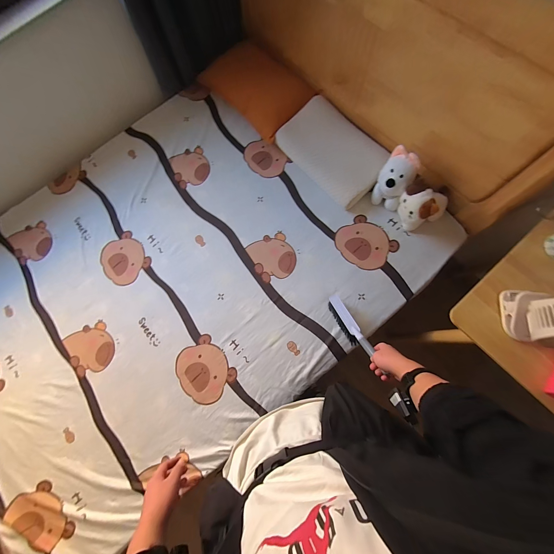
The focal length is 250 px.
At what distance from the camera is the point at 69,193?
3.803 ft

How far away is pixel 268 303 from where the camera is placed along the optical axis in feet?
3.22

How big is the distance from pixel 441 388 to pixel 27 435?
128.8cm

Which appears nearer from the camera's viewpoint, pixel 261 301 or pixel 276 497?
pixel 276 497

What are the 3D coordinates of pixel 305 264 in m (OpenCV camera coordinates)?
(0.114, -0.052, 1.013)

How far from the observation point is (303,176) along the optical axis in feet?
3.52

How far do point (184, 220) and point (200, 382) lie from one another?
665 millimetres

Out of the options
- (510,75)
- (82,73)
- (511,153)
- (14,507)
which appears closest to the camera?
(510,75)

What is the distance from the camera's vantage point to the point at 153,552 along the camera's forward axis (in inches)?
15.20

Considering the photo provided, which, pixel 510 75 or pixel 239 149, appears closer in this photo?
pixel 510 75

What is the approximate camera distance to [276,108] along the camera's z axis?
1.11m

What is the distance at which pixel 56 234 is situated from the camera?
3.647 feet

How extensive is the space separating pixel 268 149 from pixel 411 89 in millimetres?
580

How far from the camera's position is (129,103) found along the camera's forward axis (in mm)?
1160

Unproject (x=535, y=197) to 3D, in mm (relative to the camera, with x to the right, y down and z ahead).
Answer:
(802, -247, 781)

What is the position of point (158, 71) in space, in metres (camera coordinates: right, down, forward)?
(-0.536, -0.930, 1.139)

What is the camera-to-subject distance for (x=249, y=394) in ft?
2.93

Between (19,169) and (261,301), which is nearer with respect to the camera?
(261,301)

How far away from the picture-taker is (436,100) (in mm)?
751

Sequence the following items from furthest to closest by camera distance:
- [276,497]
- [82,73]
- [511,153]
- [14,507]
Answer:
[82,73] → [14,507] → [511,153] → [276,497]

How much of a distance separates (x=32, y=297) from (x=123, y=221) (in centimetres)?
48.1

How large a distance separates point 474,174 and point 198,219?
1015 mm

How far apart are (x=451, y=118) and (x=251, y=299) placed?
872 mm
